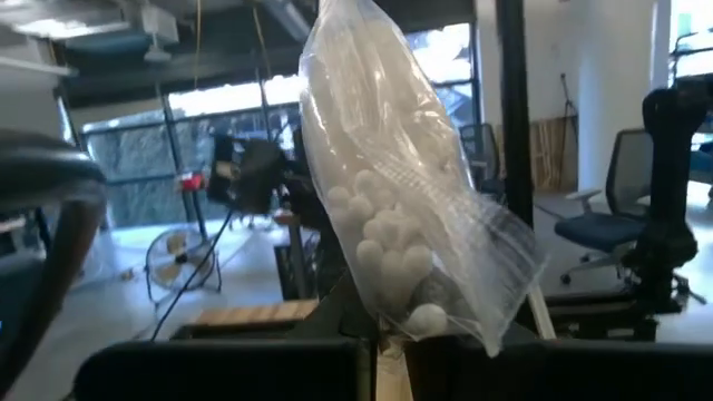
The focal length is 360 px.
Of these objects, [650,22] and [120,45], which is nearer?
[650,22]

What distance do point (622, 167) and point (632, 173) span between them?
0.081 meters

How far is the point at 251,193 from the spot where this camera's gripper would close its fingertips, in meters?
0.208

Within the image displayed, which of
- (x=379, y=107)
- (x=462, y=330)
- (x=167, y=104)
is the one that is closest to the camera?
(x=462, y=330)

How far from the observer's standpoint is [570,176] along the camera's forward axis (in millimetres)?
4358

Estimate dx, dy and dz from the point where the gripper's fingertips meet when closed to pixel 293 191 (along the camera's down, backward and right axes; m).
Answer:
(-0.030, -0.201, -0.066)

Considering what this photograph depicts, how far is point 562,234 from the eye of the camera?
2.649 m

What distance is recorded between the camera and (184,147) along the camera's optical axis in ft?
15.091

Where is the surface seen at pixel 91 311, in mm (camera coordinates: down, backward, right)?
(930, -3089, -2311)

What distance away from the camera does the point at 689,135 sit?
0.588 m

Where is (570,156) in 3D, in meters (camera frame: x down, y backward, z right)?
(-0.572, -4.319, 2.558)

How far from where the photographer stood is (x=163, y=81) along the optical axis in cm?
442.9

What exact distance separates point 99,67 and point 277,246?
3.835m

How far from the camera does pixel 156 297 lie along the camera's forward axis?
315.0 cm

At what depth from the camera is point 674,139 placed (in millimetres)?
598

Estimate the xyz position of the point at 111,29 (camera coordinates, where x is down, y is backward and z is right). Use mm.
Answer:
(-1903, -3890, -2692)

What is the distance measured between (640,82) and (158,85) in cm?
549.0

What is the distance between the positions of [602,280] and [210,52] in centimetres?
455.5

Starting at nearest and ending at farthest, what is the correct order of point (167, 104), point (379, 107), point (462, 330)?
1. point (462, 330)
2. point (379, 107)
3. point (167, 104)

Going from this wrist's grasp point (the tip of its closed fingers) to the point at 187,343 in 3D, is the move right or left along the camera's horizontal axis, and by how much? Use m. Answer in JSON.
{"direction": "left", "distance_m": 0.027}

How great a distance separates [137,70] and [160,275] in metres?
2.793

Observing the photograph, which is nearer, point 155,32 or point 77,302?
point 77,302

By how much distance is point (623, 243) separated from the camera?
225.2 cm

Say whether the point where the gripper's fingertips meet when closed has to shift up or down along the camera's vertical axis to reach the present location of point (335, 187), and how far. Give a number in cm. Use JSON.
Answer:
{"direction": "up", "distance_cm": 2.3}

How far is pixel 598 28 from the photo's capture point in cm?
381.5

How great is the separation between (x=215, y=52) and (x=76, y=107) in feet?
6.798

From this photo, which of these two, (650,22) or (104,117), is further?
(104,117)
